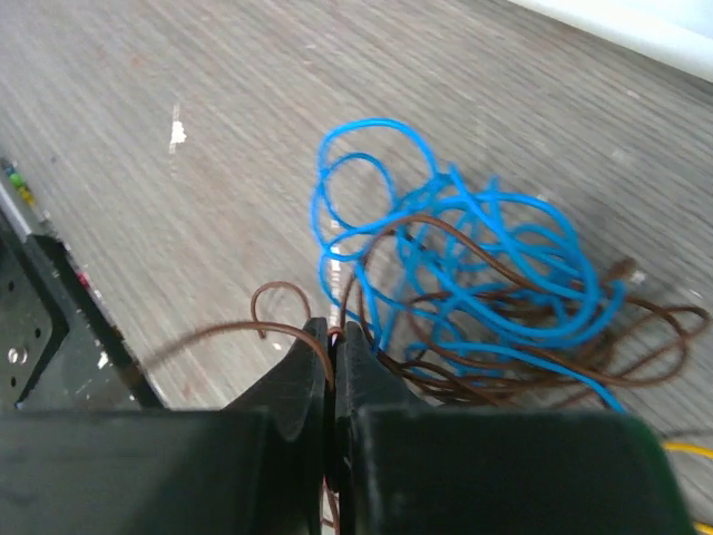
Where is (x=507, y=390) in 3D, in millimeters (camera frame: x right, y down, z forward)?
(44, 36, 142)

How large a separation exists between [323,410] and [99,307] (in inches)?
8.38

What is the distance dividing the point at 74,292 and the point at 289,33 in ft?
0.60

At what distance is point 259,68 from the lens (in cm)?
20.2

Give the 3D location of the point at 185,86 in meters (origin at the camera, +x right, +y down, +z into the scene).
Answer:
(-0.080, -0.085, 0.224)

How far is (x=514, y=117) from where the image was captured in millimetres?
152

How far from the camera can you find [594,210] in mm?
140

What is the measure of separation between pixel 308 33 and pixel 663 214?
14.1 centimetres

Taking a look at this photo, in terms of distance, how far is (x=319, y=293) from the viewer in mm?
185

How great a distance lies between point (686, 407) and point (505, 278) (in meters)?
0.06

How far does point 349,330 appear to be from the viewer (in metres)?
0.14

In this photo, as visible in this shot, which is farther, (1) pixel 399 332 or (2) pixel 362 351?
(1) pixel 399 332

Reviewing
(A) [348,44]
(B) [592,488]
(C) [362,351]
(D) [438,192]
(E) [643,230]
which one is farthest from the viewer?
(A) [348,44]

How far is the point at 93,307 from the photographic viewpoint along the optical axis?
25.8 centimetres

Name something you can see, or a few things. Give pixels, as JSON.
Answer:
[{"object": "blue cable", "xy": [481, 206]}]

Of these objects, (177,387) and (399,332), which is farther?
(177,387)

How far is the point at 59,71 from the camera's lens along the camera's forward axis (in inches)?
10.87

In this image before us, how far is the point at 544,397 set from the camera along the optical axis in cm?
14.3
